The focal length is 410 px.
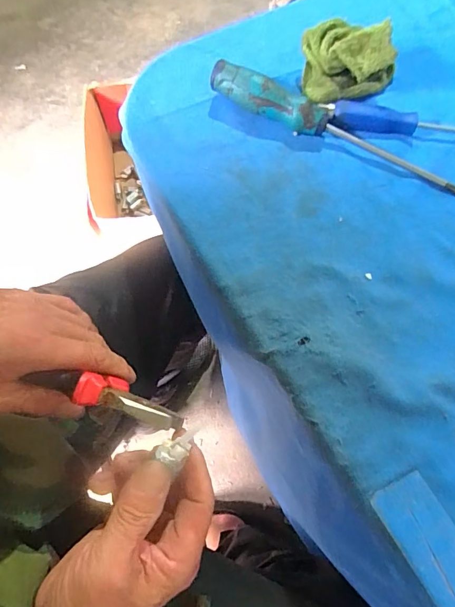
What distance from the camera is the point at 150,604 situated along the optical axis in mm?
228

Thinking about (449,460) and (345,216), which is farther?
(345,216)

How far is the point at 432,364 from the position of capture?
0.994 feet

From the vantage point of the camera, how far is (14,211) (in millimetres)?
1186

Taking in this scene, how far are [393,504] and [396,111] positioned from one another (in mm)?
339

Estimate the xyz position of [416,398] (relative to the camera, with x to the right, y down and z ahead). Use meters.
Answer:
(0.139, 0.070, 0.288)

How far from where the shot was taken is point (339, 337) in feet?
1.014

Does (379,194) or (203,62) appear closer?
(379,194)

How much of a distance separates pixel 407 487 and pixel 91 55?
4.892ft

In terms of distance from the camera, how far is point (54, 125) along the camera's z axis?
4.029 ft

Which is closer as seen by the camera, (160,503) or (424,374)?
(160,503)

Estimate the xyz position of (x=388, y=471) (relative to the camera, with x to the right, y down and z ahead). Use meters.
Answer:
(0.114, 0.119, 0.274)

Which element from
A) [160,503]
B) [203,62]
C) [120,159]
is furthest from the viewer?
[120,159]

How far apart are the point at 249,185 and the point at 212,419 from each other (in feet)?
2.157

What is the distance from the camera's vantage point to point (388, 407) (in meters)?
0.288

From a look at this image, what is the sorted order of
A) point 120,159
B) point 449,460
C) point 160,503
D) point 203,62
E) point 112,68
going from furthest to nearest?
point 112,68
point 120,159
point 203,62
point 449,460
point 160,503

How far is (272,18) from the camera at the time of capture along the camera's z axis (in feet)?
1.480

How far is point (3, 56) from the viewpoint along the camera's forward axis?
1.349m

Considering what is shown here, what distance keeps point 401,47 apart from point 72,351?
0.432 meters

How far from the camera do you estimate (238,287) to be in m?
0.331

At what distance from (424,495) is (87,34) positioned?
63.45 inches

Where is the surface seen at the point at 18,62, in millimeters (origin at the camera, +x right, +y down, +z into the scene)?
(-612, -705, 1331)

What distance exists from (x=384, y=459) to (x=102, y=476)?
19.5 centimetres
